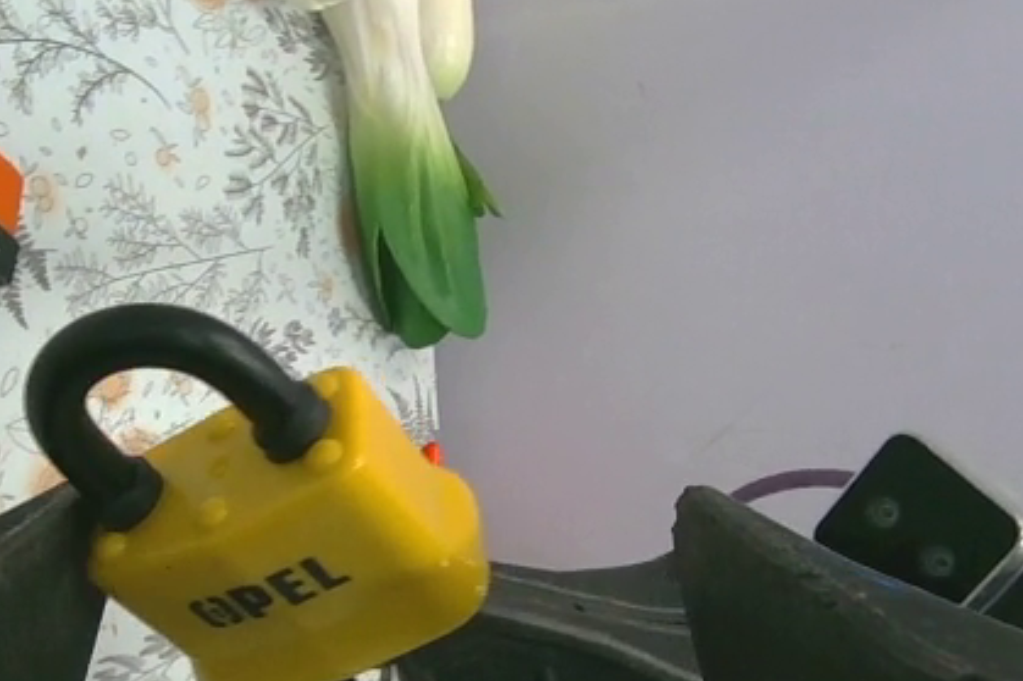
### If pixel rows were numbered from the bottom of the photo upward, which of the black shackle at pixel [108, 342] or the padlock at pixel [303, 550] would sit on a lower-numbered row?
The padlock

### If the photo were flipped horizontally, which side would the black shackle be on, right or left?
Right

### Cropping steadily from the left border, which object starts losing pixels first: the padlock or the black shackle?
The black shackle

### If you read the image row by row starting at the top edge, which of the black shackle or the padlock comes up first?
The black shackle

